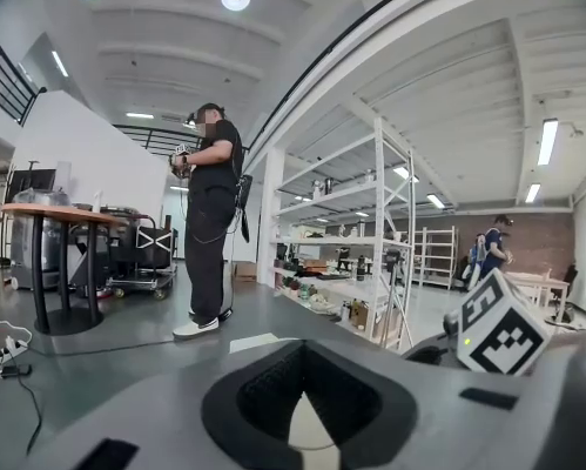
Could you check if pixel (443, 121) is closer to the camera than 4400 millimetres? Yes
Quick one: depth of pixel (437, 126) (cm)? Around 203.2 centimetres
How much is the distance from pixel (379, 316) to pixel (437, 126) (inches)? Around 113.6 inches
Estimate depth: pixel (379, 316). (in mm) Around 1290 millimetres
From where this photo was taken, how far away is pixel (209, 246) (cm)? Around 108.7 centimetres
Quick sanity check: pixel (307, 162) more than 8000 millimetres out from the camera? No
